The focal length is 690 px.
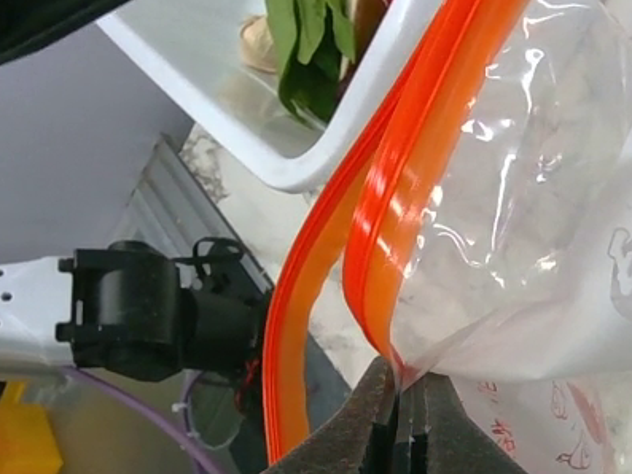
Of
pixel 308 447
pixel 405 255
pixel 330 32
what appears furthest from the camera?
pixel 330 32

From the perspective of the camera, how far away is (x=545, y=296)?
131 mm

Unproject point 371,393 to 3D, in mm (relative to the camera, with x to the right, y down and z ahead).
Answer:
(9, 26, 115)

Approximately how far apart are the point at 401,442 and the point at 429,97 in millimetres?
62

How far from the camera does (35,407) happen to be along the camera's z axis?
34.17 inches

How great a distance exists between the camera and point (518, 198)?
127 mm

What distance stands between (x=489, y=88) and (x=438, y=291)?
3.8 cm

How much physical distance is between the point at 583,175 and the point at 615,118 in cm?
1.4

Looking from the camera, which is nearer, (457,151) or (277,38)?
(457,151)

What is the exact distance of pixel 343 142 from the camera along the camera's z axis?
1.032 feet

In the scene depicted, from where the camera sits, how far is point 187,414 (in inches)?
24.77

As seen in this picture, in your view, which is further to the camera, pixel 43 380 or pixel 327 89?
pixel 43 380

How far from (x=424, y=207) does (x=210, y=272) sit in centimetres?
52.4

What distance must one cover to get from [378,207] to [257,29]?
1.657 feet

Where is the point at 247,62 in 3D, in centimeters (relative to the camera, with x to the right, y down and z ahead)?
(-5.4, -14.6, 61.3)

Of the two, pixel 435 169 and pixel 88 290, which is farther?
pixel 88 290

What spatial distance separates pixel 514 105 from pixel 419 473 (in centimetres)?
7.3

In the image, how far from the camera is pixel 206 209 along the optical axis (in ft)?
2.256

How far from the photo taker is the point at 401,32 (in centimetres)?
29.9

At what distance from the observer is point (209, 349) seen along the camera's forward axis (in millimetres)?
541

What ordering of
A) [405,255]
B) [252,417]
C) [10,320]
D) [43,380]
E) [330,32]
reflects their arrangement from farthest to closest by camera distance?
[43,380] → [252,417] → [330,32] → [10,320] → [405,255]

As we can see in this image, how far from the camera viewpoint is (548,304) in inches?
5.17

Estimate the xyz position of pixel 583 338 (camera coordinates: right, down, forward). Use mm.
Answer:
(55, 21, 134)
